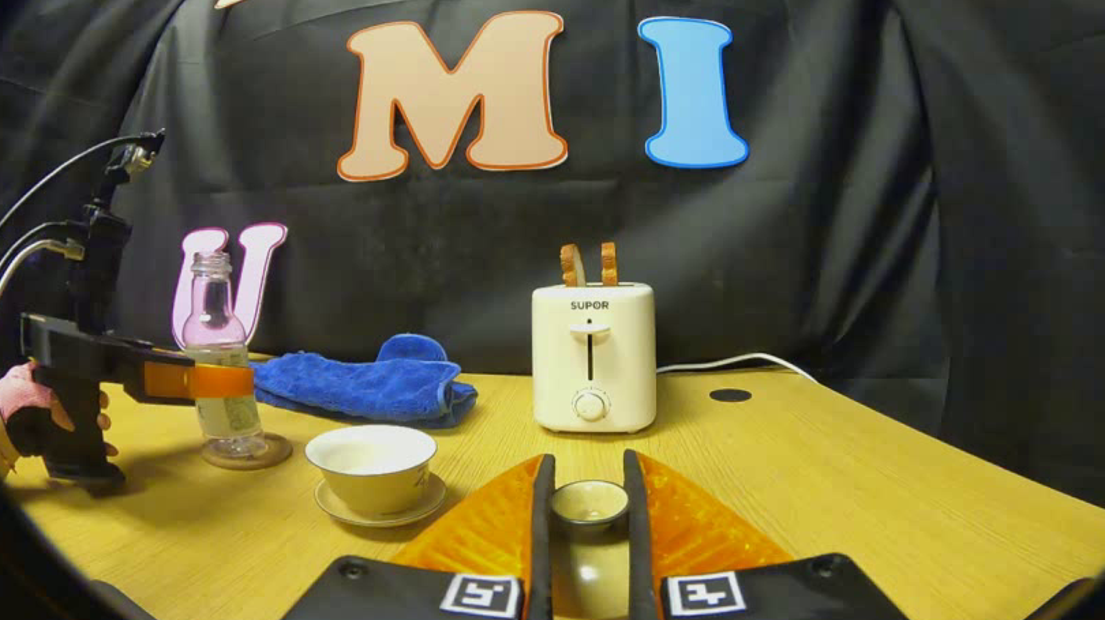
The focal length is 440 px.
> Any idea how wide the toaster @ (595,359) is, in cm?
Roughly 12.4 centimeters
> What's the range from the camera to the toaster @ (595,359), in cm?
Roughly 41.6 centimeters
